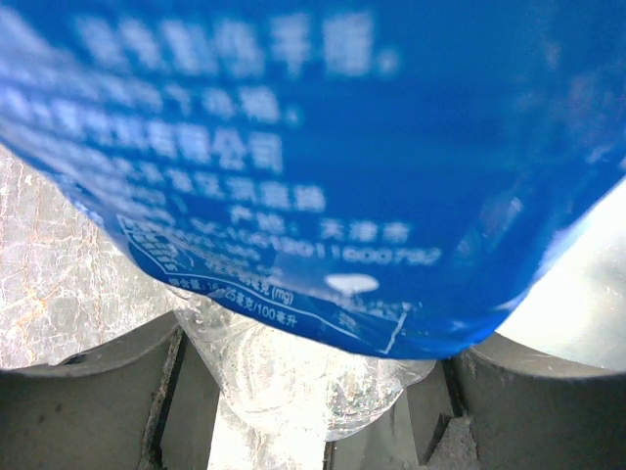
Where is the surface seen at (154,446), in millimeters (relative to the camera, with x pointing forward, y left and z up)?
(82, 36, -45)

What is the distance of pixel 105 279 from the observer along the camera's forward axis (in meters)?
0.388

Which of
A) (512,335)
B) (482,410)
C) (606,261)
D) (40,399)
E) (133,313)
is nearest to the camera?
(40,399)

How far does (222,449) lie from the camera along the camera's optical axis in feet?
1.198

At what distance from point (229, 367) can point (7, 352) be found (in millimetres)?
375

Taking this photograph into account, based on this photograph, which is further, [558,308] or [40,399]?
[558,308]

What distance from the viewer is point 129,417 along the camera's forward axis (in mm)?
72

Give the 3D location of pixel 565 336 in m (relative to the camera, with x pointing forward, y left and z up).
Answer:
(0.466, -0.303, -0.122)

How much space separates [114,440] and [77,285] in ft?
1.234

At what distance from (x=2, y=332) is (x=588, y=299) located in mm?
661

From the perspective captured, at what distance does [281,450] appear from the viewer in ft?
1.230

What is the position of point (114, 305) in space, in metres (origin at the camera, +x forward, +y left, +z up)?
(0.383, 0.205, -0.069)

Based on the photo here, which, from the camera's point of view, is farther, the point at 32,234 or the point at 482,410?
the point at 32,234

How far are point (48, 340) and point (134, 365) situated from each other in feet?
1.228

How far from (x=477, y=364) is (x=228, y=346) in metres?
0.059

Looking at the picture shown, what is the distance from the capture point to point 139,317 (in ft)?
1.260

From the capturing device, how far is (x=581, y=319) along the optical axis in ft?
1.570

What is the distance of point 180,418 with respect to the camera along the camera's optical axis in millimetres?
91

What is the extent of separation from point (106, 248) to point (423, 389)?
0.387m

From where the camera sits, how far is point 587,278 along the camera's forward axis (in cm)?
49.9

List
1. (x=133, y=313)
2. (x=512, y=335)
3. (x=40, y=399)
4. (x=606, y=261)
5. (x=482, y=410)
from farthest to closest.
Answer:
(x=606, y=261) → (x=512, y=335) → (x=133, y=313) → (x=482, y=410) → (x=40, y=399)

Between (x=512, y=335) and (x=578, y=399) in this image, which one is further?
(x=512, y=335)

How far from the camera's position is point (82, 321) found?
1.225 feet
